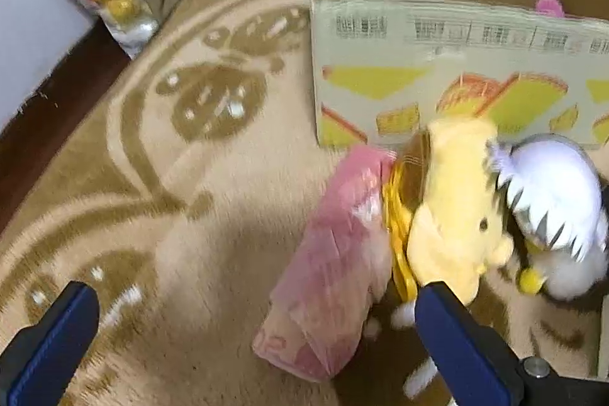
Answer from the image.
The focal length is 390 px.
Counting items across the picture from one side, which side, right or left, should you count from for the pink plastic-wrapped pack to be counted before the yellow plush dog?
=> Left
To tow the pink plastic-wrapped pack over to the yellow plush dog, which way should the robot drag it, right or left?
=> Right
